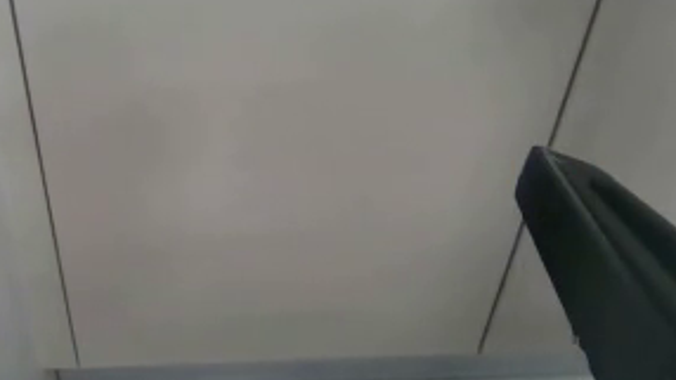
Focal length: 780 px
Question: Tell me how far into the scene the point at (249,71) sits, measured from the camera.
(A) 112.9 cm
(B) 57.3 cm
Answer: B

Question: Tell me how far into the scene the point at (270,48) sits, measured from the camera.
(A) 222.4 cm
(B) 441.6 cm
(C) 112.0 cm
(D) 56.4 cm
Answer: D

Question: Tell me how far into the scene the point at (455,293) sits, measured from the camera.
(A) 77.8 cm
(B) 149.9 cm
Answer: A

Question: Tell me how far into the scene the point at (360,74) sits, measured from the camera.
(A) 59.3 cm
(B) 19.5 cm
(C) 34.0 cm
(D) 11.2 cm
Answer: A

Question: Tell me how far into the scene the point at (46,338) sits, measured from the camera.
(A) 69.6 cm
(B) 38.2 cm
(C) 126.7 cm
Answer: A

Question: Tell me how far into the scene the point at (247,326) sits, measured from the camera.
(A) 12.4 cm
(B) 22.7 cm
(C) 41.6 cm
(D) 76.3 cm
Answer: D

